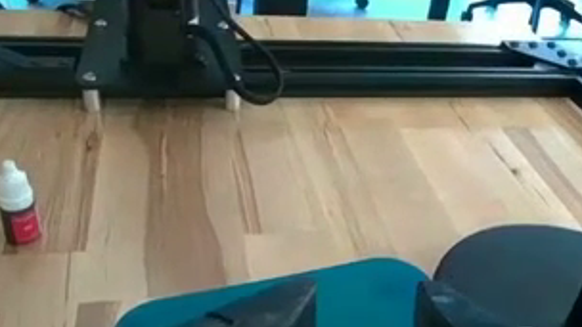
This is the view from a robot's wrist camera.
If you stretched a string from the surface at (196, 73) straight to the surface at (165, 108), how long would it be? Tell me briefly. Answer: 3.7 centimeters
am i right that the surface at (272, 320) is further from camera than the surface at (111, 12) Answer: Nope.
Estimate the camera's range to the surface at (165, 108). Tell me briefly. Answer: Estimated at 48.1 centimeters.
Which one is more distant from the lens: the surface at (161, 234) or the surface at (196, 73)? Tell me briefly. Answer: The surface at (196, 73), by depth.
From where this photo was taken, how far away is the surface at (186, 259)? Answer in a sentence. Answer: It's about 34.5 centimeters away.
Depth estimate for the surface at (274, 272), please. Tell me briefly. Answer: Somewhere near 34.2 centimeters.
how far between the surface at (161, 234) and the surface at (186, 259)
Tell me briefly. Answer: 2.7 centimeters
